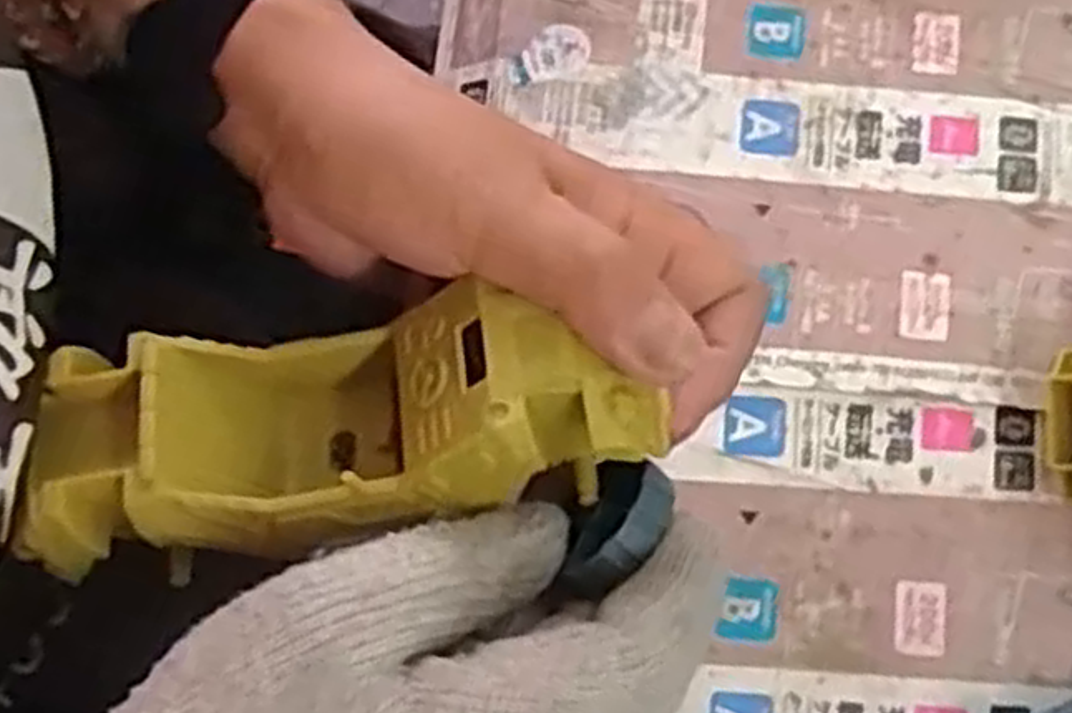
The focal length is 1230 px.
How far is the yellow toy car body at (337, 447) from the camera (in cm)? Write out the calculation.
Edges: (19, 507), (668, 397)
Actual size ≈ 16.8 cm
Size in pixels = sqrt((668 - 19)^2 + (507 - 397)^2) = 658 px
Depth = focal length * actual size / size in pixels = 1230 * 16.8 / 658 = 31.4 cm
